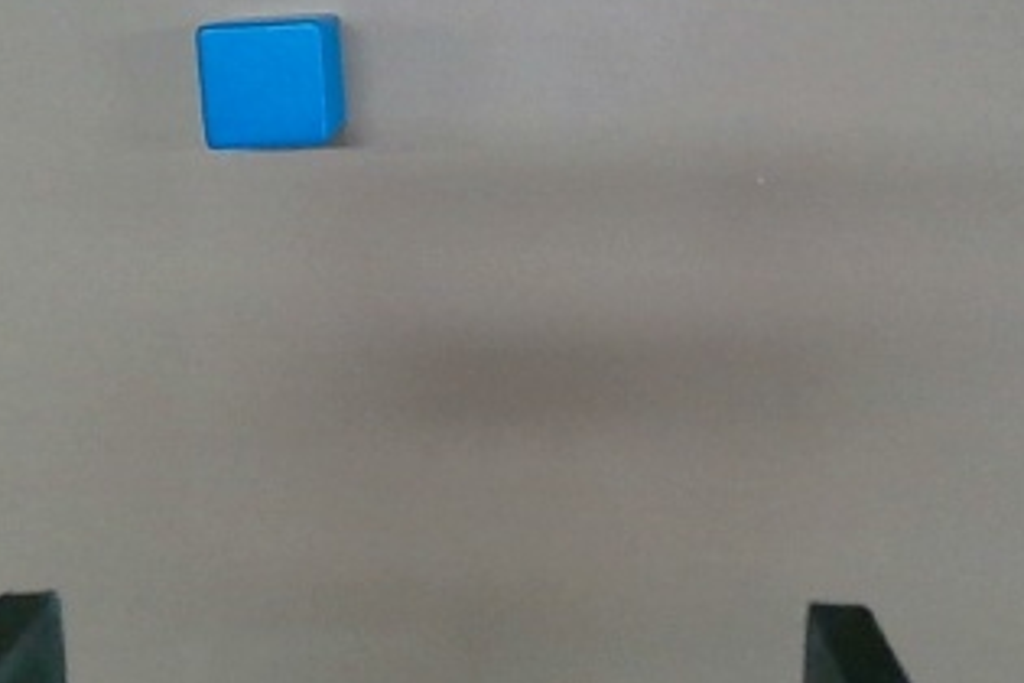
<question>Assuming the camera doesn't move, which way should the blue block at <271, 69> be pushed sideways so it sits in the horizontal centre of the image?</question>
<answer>Right</answer>
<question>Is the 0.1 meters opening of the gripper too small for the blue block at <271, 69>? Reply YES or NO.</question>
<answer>NO</answer>
